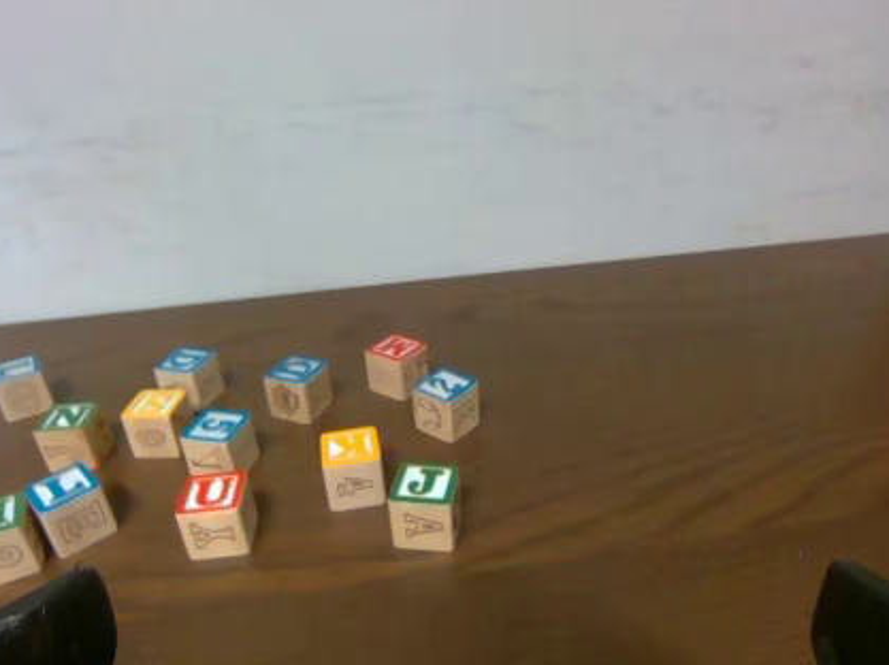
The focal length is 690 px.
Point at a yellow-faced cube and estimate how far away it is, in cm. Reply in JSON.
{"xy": [156, 412], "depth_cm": 39.8}
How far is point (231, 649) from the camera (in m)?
0.29
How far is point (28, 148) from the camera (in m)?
0.53
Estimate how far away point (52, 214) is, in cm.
55.0
